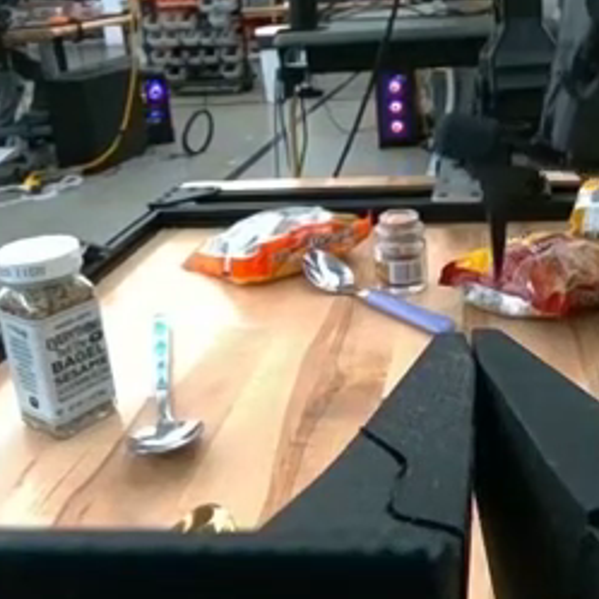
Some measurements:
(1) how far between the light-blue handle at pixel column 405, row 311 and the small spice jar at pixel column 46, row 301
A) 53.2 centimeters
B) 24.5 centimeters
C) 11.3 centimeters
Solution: B
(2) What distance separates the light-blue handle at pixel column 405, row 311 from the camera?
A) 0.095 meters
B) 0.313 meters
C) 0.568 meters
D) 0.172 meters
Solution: C
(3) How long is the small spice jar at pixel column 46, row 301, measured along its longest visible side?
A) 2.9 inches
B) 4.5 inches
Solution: B
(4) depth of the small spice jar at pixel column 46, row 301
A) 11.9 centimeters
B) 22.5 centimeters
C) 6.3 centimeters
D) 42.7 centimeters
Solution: D
